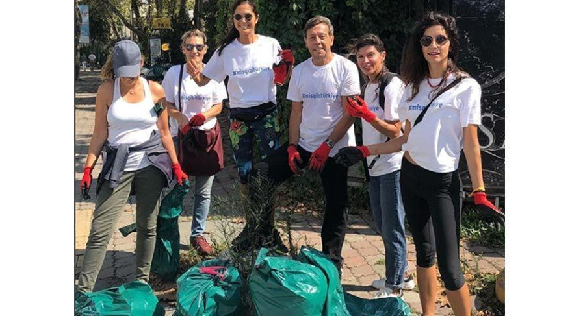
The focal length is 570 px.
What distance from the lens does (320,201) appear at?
3.96 meters

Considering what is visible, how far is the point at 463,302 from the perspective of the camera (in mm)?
2768

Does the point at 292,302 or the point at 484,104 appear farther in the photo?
the point at 484,104

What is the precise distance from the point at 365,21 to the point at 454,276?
1.65 metres

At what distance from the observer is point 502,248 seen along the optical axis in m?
3.61

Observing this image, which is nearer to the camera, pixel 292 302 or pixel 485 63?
pixel 292 302

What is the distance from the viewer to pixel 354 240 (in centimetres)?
398

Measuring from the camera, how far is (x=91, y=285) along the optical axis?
10.1ft

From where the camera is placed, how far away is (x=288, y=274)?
9.07ft

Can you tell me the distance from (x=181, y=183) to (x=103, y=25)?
0.98 metres

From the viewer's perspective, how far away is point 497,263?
3.55 meters

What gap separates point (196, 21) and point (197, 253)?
1529mm

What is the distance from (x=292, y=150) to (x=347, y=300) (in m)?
0.92

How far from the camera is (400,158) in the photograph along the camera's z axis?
3.18 m

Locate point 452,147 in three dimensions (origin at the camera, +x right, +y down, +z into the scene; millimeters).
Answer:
(788, -49, 2676)

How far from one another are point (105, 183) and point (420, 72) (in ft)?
5.79

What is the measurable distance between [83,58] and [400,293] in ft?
7.24

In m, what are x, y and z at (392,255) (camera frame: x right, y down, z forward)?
(0.62, 0.56, 3.27)

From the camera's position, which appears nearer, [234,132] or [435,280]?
[435,280]

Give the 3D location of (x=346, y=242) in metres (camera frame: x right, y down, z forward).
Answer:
(0.42, 0.59, 3.98)

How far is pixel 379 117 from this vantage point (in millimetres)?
3170
